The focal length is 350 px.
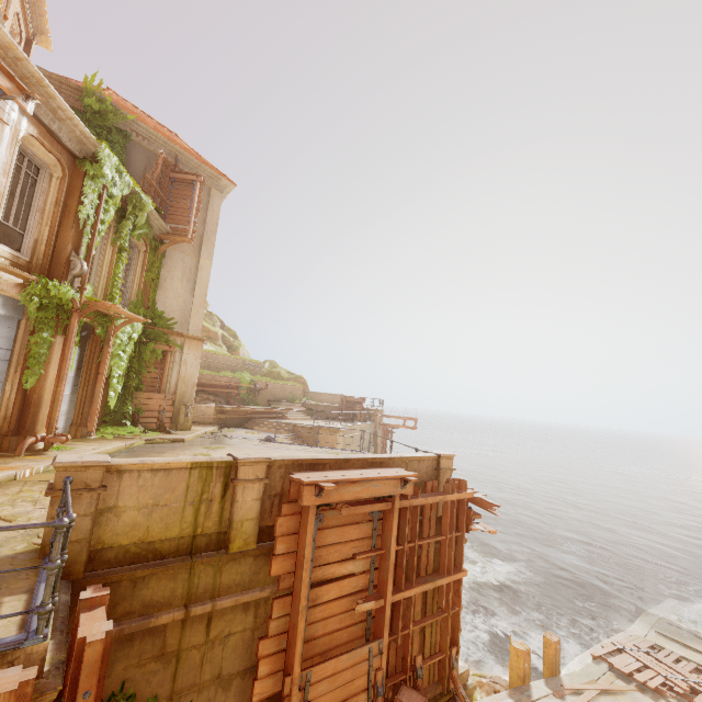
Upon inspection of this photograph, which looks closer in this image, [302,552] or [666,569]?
[302,552]

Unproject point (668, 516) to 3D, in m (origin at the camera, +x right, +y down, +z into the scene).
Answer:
(38.05, 19.78, 42.06)

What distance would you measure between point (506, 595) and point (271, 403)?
19235mm

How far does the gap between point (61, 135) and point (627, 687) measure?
23175 millimetres

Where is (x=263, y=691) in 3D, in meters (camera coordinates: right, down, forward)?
(-1.44, 5.61, 5.78)

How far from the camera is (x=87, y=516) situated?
4.66m

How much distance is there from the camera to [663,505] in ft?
157

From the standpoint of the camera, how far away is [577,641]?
15953mm

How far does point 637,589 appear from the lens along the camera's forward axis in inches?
873

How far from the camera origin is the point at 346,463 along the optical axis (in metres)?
7.30

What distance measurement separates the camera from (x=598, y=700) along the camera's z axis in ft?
32.4

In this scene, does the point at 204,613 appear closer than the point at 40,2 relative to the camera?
Yes

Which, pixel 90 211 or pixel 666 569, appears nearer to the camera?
pixel 90 211

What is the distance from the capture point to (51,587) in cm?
311

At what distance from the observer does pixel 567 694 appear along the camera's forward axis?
9719mm

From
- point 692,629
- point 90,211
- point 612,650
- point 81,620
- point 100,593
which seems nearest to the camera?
point 81,620

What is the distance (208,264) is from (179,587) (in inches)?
616

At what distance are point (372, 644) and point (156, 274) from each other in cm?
1560

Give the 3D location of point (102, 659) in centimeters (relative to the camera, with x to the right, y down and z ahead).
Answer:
(-233, 290, 329)

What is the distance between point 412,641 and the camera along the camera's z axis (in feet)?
25.8

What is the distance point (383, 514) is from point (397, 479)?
93cm

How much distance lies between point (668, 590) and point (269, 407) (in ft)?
95.1

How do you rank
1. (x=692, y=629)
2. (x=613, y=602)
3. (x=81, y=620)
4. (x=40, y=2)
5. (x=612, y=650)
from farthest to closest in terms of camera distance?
(x=613, y=602), (x=692, y=629), (x=40, y=2), (x=612, y=650), (x=81, y=620)
